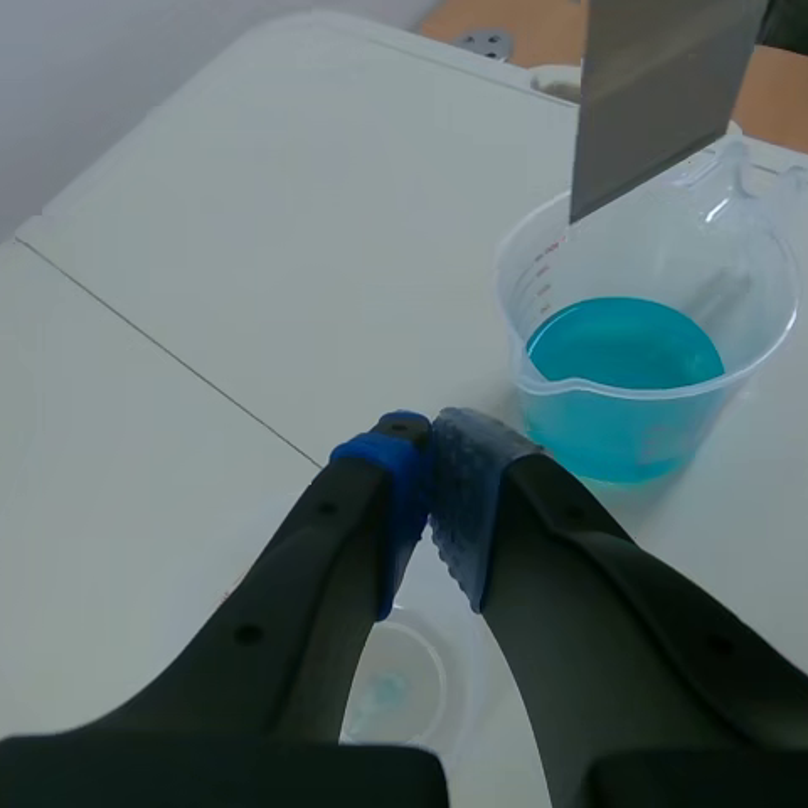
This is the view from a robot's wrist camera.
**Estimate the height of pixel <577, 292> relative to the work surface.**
~1.4in.

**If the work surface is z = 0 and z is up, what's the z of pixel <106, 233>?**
~0.0in.

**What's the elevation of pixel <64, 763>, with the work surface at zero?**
~8.8in.

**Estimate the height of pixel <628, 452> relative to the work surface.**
~1.2in.

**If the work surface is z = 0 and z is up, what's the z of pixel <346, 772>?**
~8.6in.

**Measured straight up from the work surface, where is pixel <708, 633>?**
~7.5in.

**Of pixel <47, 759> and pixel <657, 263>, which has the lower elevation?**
Pixel <657, 263>.

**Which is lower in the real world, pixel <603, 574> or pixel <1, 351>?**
Pixel <1, 351>.

